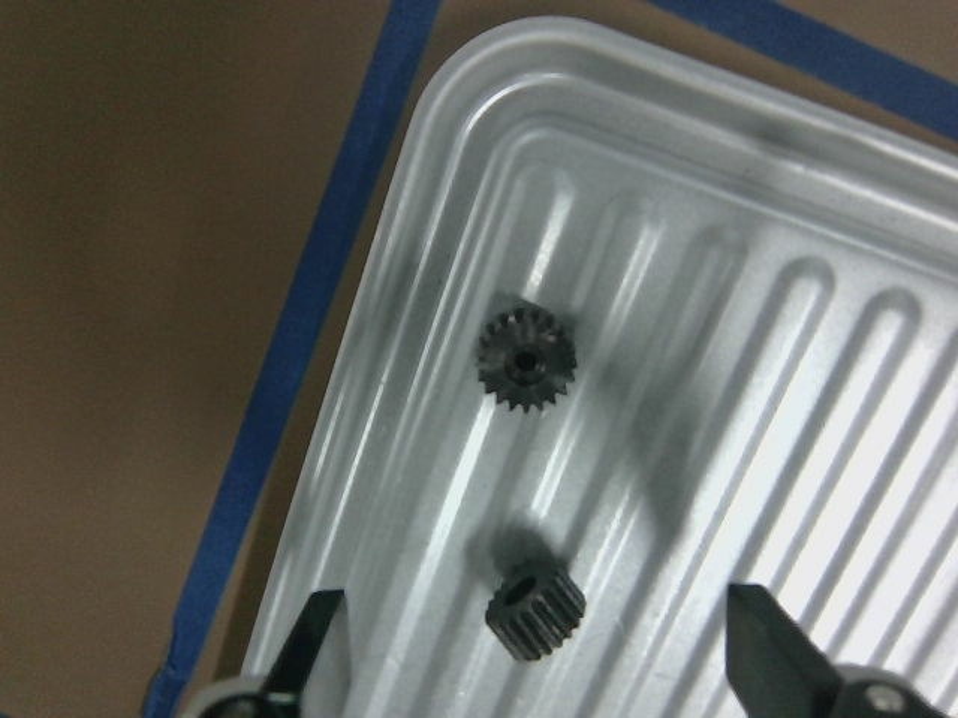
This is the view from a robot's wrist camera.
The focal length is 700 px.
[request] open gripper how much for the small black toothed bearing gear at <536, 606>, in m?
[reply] 0.021 meters
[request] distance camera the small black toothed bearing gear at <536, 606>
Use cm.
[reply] 15.5 centimeters
